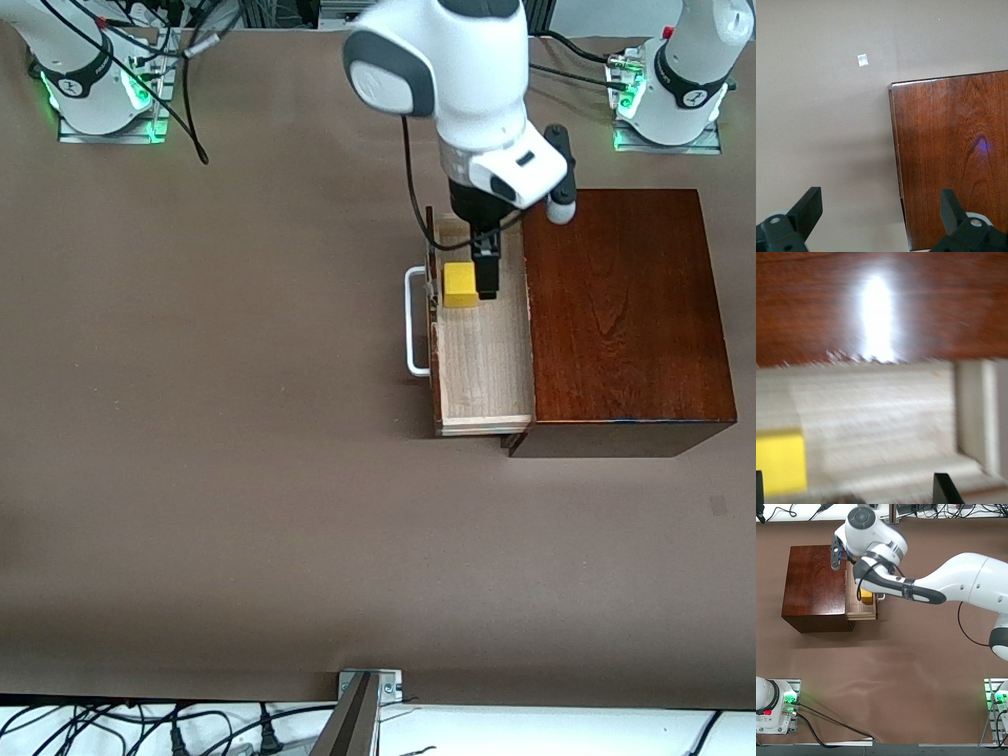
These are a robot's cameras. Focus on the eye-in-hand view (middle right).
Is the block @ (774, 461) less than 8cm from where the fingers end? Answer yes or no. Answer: No
